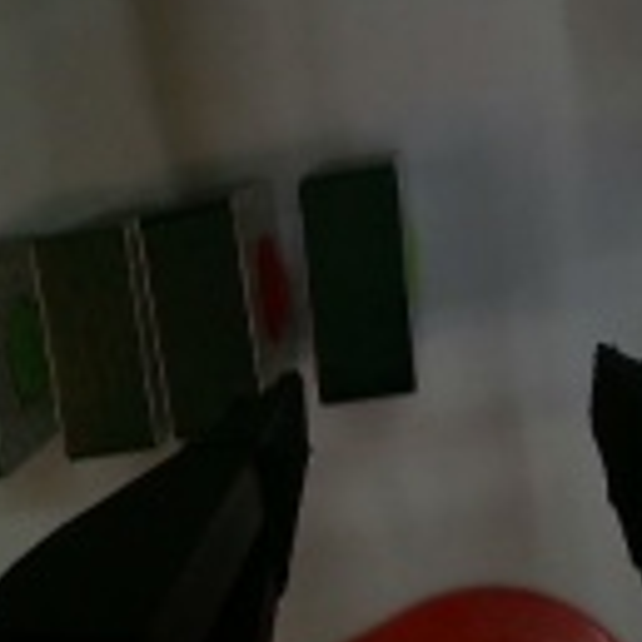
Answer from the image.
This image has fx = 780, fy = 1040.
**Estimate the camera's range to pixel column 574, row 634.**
199 mm

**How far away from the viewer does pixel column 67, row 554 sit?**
91 mm

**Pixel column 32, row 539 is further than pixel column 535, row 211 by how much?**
33 mm

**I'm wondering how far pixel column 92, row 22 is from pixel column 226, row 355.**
73 mm

